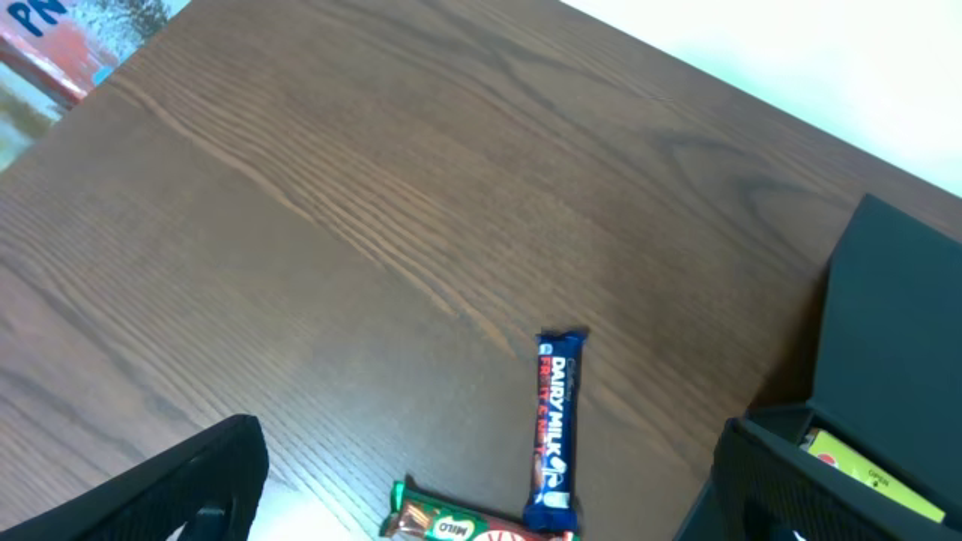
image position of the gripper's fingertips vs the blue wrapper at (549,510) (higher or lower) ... higher
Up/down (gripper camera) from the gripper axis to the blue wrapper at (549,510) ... down
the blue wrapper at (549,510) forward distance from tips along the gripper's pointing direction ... 16.9cm
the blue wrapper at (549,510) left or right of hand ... right
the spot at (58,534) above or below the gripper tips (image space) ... below
